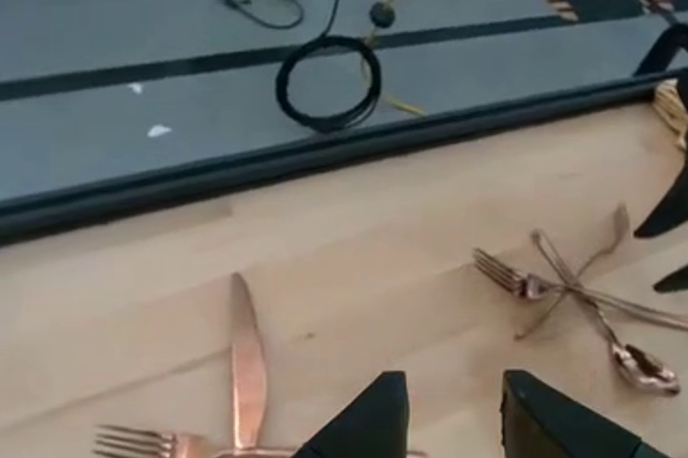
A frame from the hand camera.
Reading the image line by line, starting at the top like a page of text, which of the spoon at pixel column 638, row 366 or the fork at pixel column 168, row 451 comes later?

the fork

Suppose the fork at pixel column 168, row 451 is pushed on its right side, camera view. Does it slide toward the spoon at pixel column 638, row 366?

no

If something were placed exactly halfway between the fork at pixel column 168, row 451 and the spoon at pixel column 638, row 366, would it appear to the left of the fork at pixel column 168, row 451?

no

